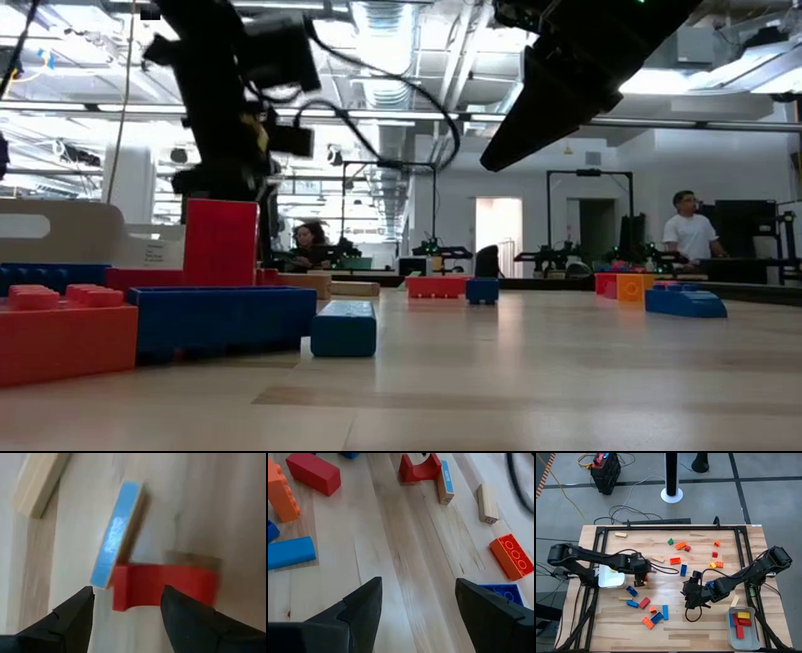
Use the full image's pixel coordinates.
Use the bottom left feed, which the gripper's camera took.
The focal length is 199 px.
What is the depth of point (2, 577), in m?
0.185
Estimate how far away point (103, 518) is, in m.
0.155
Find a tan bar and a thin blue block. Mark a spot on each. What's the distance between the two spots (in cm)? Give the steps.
Tan bar: at (41, 480), depth: about 15.1 cm
Thin blue block: at (115, 535), depth: about 12.8 cm
Difference in the image plane: about 7.1 cm
Depth difference = 15.1 - 12.8 = 2.3 cm
Total distance = sqrt(difference in the image plane^2 + depth difference^2) = sqrt(7.1^2 + 2.3^2) = 7.5 cm
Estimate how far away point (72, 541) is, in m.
0.164
